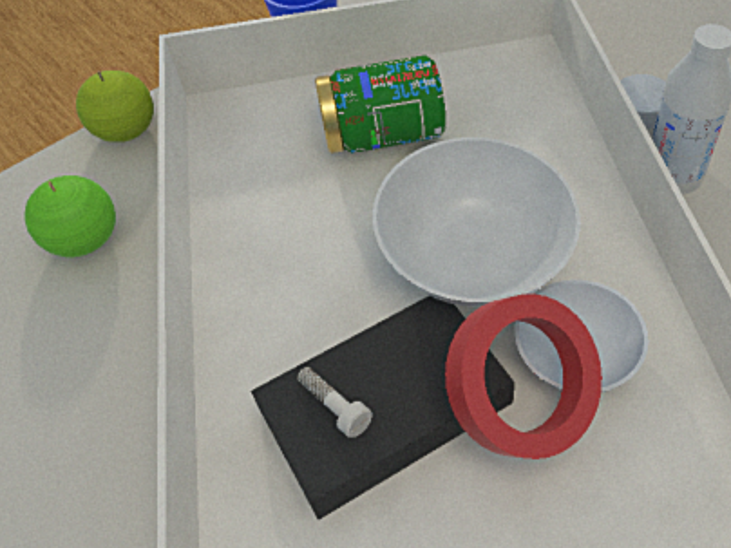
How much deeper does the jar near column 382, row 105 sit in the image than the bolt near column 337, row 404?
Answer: The jar near column 382, row 105 is farther from the camera than the bolt near column 337, row 404 by 15.1 centimetres.
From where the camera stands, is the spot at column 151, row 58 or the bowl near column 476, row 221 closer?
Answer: Out of the spot at column 151, row 58 and the bowl near column 476, row 221, closest to the camera is the bowl near column 476, row 221.
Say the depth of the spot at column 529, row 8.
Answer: The depth of the spot at column 529, row 8 is 79.0 centimetres.
